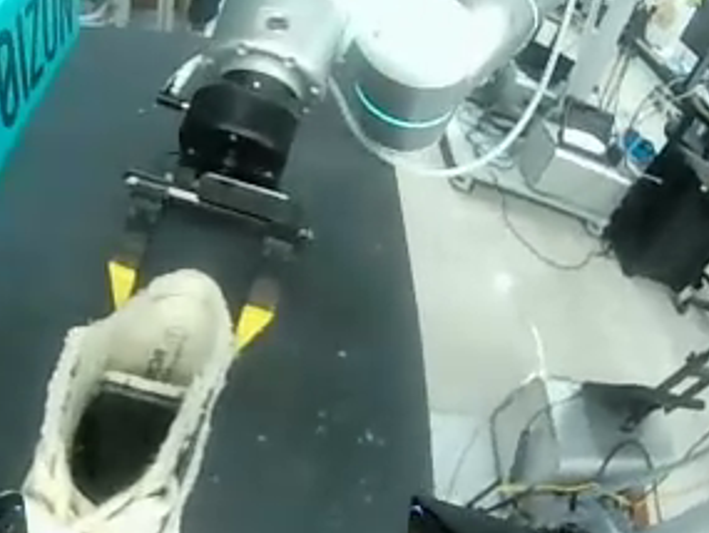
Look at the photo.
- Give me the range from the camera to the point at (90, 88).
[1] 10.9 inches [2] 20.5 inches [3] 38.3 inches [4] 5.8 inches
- 2
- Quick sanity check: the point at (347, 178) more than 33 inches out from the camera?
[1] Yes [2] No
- 2
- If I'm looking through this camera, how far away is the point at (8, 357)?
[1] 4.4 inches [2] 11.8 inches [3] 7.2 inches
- 2
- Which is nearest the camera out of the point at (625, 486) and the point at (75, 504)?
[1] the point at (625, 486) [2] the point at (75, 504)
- 2
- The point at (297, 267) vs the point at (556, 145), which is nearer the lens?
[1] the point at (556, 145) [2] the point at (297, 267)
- 2
